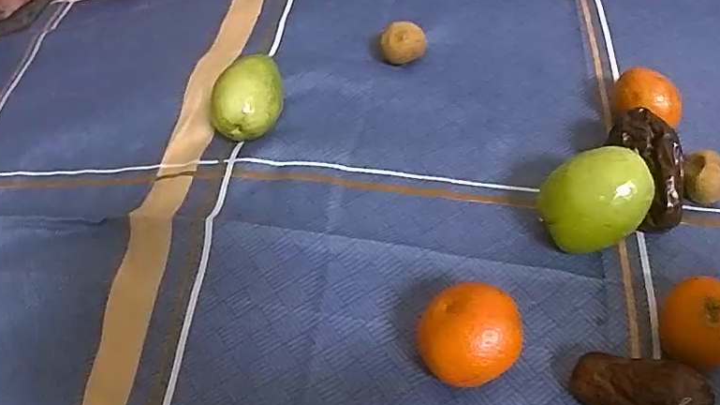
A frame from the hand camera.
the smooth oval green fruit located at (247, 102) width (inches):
1.4
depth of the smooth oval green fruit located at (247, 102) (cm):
27.9
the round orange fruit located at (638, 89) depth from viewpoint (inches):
8.9
